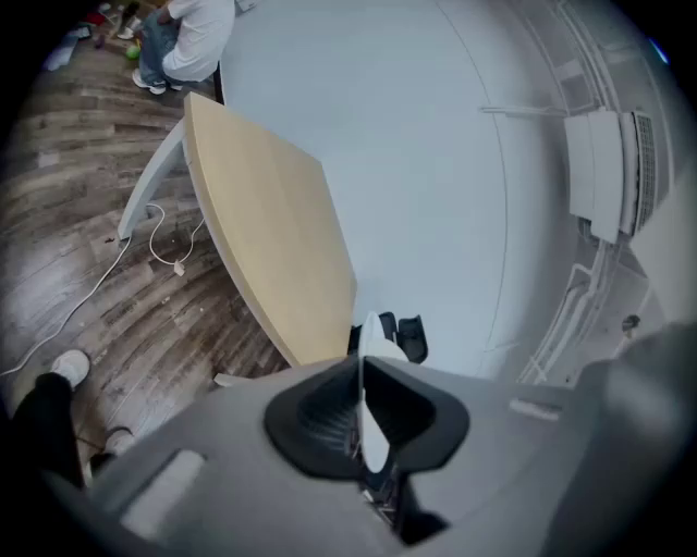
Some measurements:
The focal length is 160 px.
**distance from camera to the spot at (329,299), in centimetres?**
Around 75.0 centimetres

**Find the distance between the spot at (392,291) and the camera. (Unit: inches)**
Around 55.3 inches

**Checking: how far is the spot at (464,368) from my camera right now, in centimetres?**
Around 182.9 centimetres

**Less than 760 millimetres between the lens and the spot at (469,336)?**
No

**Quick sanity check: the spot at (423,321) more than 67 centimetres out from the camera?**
Yes

